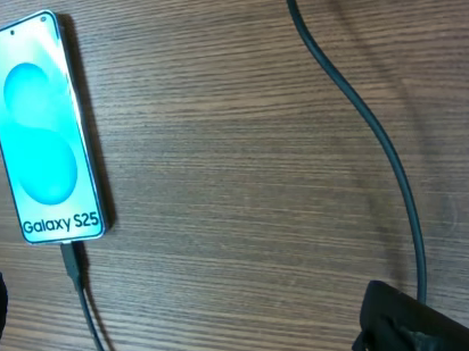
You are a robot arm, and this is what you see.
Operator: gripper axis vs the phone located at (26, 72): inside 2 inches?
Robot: No
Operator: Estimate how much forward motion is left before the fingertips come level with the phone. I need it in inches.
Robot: 6.6 inches
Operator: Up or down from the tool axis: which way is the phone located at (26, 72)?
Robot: Up
